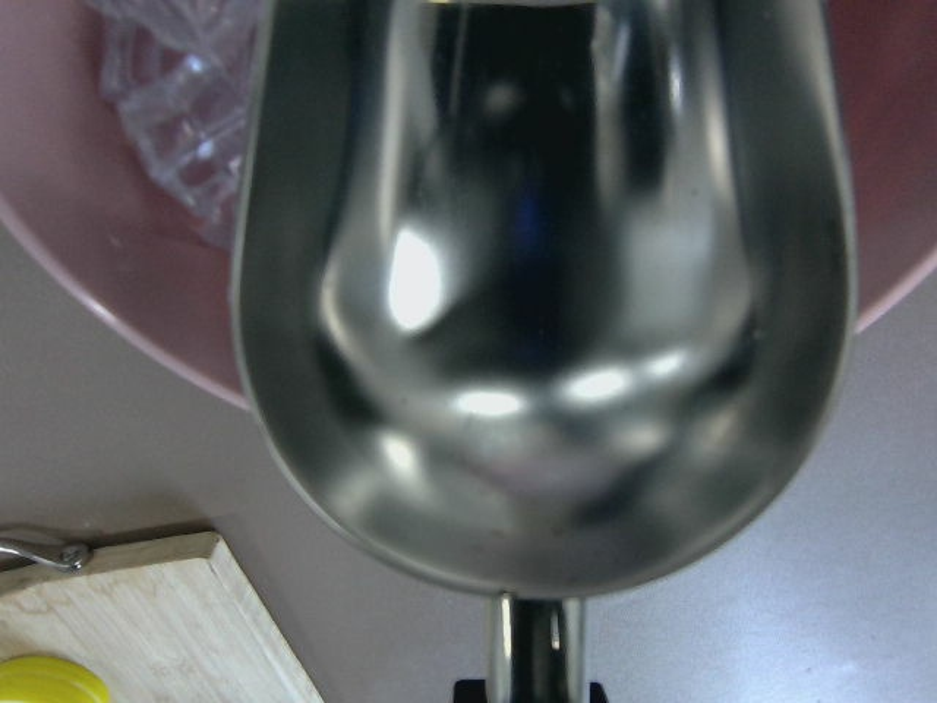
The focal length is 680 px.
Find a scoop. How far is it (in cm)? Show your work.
Location: (542, 295)
Endpoints: (239, 351), (845, 351)
Apparent span = 845 − 239 = 606 px
True span ≈ 10.9 cm
Distance = focal length × true span ÷ apparent span = 680 × 10.9 ÷ 606 = 12.2 cm
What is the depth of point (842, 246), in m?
0.12
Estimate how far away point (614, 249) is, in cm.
11.8
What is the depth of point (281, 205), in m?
0.12
